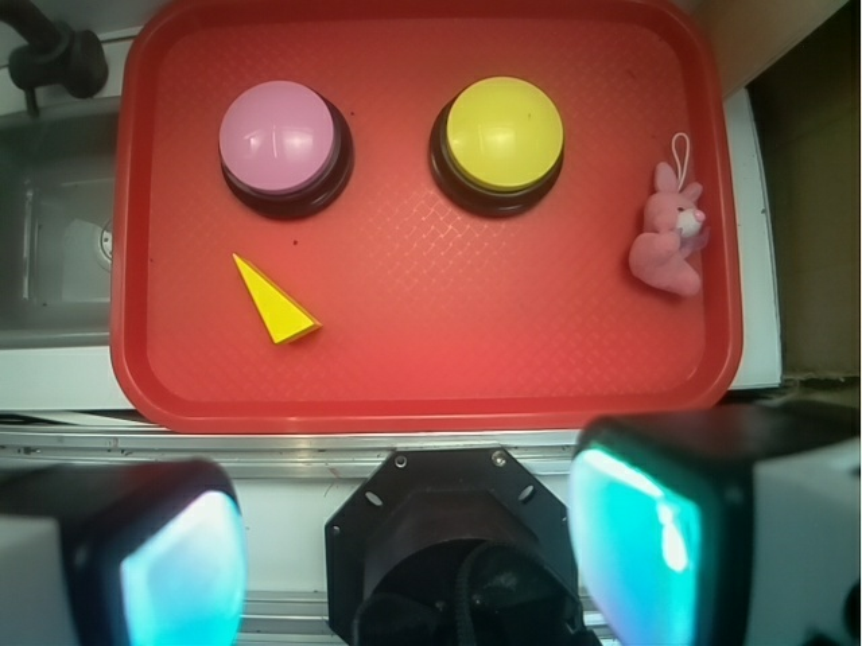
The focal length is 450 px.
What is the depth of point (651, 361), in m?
0.300
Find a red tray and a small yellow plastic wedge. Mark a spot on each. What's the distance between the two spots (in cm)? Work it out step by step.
Red tray: at (431, 390), depth ≈ 29.7 cm
Small yellow plastic wedge: at (276, 303), depth ≈ 28.5 cm
Gap across the image ≈ 11.6 cm
Depth gap = 29.7 - 28.5 = 1.2 cm
Distance = √(gap across the image² + depth gap²) = √(11.6² + 1.2²) = 11.7 cm
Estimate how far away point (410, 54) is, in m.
0.309
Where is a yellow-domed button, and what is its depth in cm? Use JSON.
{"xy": [505, 132], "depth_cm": 26.9}
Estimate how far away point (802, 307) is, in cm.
29.9
